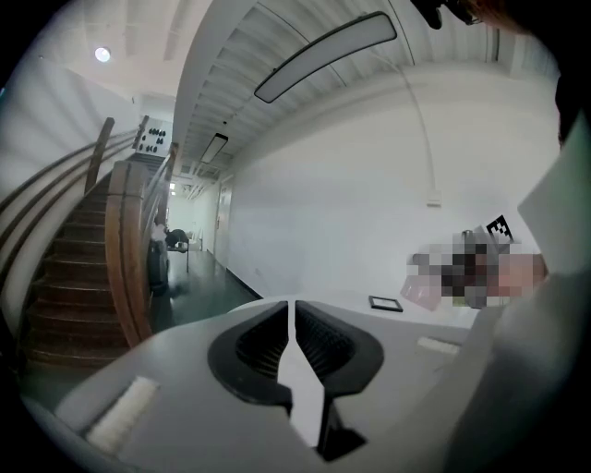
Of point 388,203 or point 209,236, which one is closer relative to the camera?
point 388,203

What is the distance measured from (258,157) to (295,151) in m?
0.917

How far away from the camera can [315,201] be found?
1243 mm

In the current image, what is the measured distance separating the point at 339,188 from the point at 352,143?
412 millimetres

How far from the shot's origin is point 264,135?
197.2 centimetres

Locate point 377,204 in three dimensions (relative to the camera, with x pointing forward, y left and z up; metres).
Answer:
(0.866, -0.576, 0.209)

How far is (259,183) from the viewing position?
77.33 inches

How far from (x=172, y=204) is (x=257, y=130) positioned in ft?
12.787

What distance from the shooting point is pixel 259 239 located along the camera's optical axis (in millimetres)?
1875

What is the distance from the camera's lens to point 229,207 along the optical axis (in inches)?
109.65

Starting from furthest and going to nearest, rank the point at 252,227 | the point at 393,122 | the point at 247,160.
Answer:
1. the point at 247,160
2. the point at 252,227
3. the point at 393,122

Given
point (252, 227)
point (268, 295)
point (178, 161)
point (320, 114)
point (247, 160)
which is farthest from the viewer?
point (178, 161)

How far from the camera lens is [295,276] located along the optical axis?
1380 millimetres

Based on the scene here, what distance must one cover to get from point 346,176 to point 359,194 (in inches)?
7.60

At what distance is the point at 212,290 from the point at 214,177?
11.102 feet

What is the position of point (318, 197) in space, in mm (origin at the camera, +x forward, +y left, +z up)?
(1222, -220, 341)

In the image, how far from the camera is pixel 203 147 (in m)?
2.431

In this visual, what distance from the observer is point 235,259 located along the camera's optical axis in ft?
8.126

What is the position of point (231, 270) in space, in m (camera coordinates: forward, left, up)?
(2.609, 1.250, -0.710)

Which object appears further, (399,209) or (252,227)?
(252,227)

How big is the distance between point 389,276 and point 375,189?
601 millimetres

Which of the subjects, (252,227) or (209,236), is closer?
(252,227)

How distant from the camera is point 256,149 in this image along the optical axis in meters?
2.123
